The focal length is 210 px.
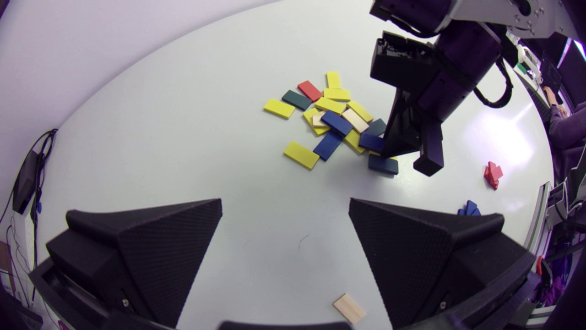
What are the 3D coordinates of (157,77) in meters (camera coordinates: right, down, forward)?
(-0.274, -0.156, 0.370)

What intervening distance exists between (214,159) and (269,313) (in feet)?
0.676

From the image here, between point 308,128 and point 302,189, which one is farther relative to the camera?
point 308,128

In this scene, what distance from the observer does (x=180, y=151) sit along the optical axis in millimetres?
280

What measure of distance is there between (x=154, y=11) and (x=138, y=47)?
108 mm

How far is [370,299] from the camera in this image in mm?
176

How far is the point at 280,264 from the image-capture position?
20.5 centimetres

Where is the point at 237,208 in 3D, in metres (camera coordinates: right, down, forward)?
(-0.056, 0.070, 0.238)

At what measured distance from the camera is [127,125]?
0.314 meters

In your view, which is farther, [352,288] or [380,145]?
[380,145]

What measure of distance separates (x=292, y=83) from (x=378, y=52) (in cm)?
19.3

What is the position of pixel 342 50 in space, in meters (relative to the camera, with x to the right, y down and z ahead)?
(0.117, -0.199, 0.371)

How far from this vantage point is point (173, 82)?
0.355 meters

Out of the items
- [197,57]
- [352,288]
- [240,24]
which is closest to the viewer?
[352,288]

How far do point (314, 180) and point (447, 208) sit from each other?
19.9 centimetres

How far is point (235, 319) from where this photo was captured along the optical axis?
0.173 meters

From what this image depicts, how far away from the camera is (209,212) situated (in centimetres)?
9.3

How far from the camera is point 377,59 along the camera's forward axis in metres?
0.151

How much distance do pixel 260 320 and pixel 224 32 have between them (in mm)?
550

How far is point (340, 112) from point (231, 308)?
0.286m

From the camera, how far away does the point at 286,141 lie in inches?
10.92

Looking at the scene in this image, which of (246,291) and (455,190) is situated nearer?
(246,291)

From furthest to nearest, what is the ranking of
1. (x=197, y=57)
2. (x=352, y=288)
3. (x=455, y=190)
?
(x=197, y=57)
(x=455, y=190)
(x=352, y=288)
